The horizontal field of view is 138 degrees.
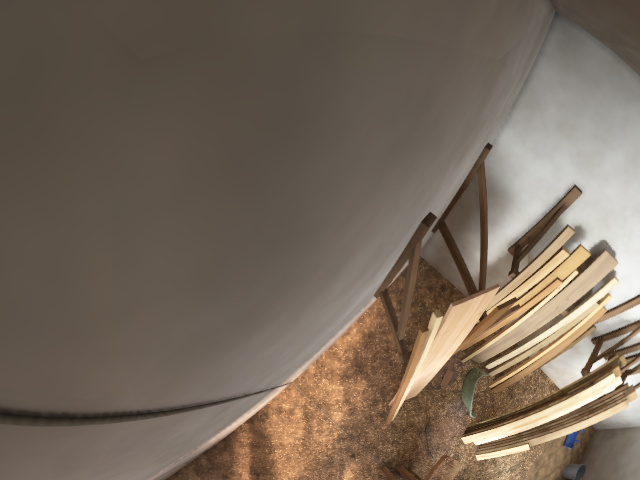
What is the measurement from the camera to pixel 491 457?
1.624 m

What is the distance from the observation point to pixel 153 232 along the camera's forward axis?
105mm

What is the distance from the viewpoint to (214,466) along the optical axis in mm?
1753

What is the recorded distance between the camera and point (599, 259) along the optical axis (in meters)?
1.057

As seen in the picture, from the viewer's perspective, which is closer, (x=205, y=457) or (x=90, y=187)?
(x=90, y=187)

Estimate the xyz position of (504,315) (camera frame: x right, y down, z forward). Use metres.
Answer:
(1.003, 0.411, 1.161)

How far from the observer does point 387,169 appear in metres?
0.280

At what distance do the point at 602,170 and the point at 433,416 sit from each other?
8.227ft

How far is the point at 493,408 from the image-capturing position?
6.644 ft

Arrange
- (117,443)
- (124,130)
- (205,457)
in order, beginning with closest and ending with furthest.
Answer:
(124,130) < (117,443) < (205,457)

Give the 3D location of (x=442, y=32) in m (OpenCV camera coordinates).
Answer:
(0.103, -0.174, 0.158)

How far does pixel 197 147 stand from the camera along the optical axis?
0.096m

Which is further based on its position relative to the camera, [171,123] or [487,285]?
[487,285]

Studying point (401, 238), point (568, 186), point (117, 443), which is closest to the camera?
point (117, 443)

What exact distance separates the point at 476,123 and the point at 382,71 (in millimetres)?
553

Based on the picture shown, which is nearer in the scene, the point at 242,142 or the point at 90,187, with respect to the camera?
the point at 90,187

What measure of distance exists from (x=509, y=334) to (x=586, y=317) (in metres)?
0.750

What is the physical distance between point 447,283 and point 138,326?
3.082 meters

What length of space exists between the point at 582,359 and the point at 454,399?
1.507 metres

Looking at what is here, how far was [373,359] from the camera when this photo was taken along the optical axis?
236.1cm

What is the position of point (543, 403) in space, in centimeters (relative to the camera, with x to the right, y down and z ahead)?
(189.3, 138.5, 136.5)

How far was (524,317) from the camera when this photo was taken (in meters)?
1.640

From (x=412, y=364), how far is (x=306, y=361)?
619 millimetres
